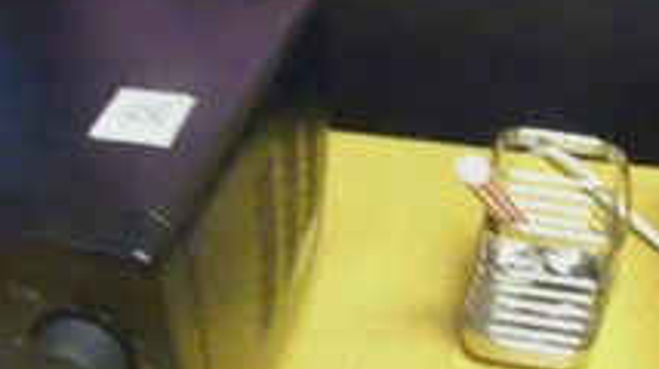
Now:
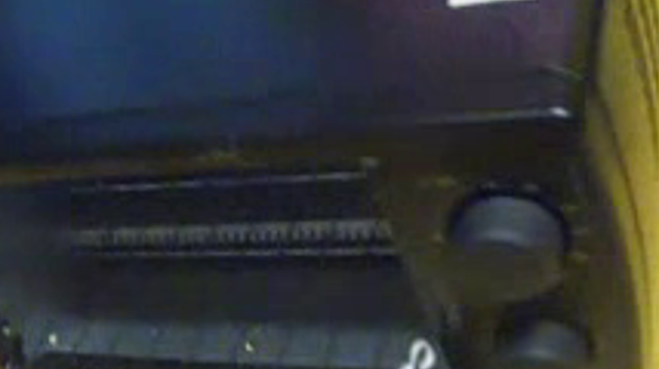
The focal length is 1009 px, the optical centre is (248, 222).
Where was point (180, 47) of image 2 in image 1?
out of view
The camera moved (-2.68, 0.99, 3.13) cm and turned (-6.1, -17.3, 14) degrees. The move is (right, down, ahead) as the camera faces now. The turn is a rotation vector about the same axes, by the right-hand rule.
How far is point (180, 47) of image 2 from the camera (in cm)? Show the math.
In image 1: out of view, so can't triangulate
Depth by eye: about 38.7 cm
